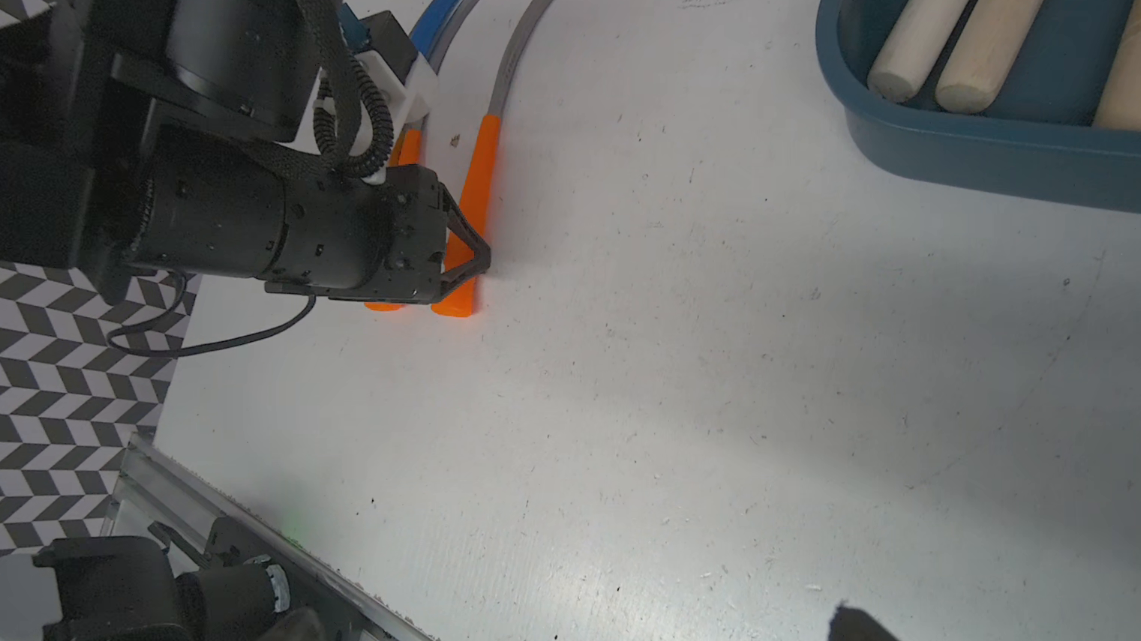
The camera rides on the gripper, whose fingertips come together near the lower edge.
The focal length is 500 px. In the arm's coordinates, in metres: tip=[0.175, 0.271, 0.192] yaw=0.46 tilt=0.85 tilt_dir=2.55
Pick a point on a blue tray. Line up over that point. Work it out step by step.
Blue tray: at (1024, 151)
Going straight down, the gripper lands at: (723, 533)
Gap right in the picture ≈ 0.117 m
Gap up in the picture ≈ 0.126 m
Picture right, in the arm's axes = (cos(yaw), sin(yaw)) = (cos(0.46), sin(0.46)) = (0.896, 0.444)
Picture up, in the arm's axes = (-sin(yaw), cos(yaw)) = (-0.444, 0.896)
Move = gap right × picture right + gap up × picture up = 0.117 × (0.896, 0.444) + 0.126 × (-0.444, 0.896) = (0.049, 0.165) m
Target = tip + move = (0.175, 0.271) + (0.049, 0.165) = (0.224, 0.436) m
Distance to move = √(0.049² + 0.165²) = 0.172 m
Lined up before the move (within 0.02 m)? 0.172 ≥ 0.02, so no
